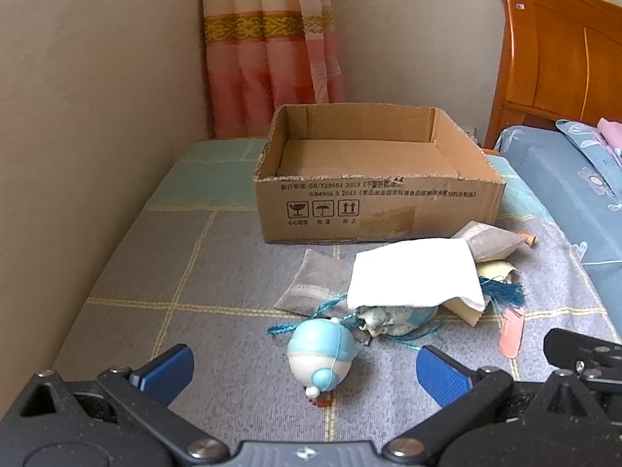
(1) To place the white cloth at <428, 272> at the horizontal centre of the image, should we move it left or right?
Solution: Left.
(2) Would a person carrying the round blue-and-white toy over to the white cloth at <428, 272> have to move it toward the right or the left side of the photo?
Solution: Right.
(3) Toward the white cloth at <428, 272> in the image: is the round blue-and-white toy moved up or down?
Solution: Up.
(4) With respect to the cardboard box at <351, 189>, what is the relative position of the round blue-and-white toy at <321, 351> along the camera's left/right, up/down and forward/back axes? Answer in inches.
Solution: Left 1.3 inches, down 5.0 inches, back 3.6 inches.
(5) Is the round blue-and-white toy slimmer than 1 inch? (yes/no)
Solution: No.
